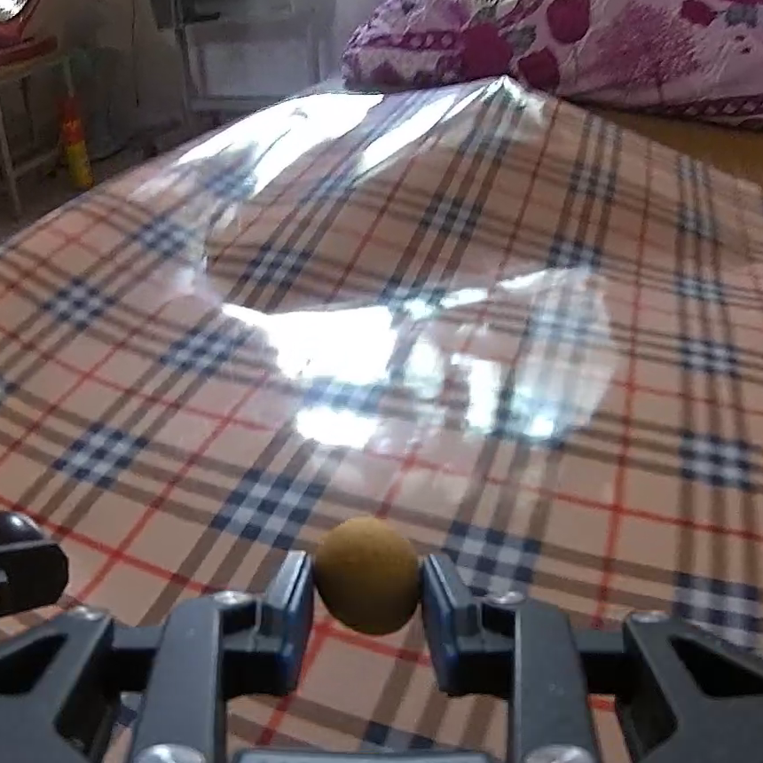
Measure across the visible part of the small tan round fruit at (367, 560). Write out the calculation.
Actual span ≈ 2.4 cm
Edges: (367, 517), (367, 634)
Span in pixels = 634 - 517 = 117 px
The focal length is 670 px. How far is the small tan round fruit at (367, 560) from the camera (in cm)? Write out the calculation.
Distance = focal length * actual span / span in pixels = 670 * 2.4 / 117 = 13.7 cm
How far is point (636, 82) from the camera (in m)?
0.856
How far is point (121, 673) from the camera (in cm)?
8.4
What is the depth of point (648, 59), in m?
0.832
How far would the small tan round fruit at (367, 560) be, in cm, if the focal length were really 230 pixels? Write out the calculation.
Distance = focal length * actual span / span in pixels = 230 * 2.4 / 117 = 4.7 cm
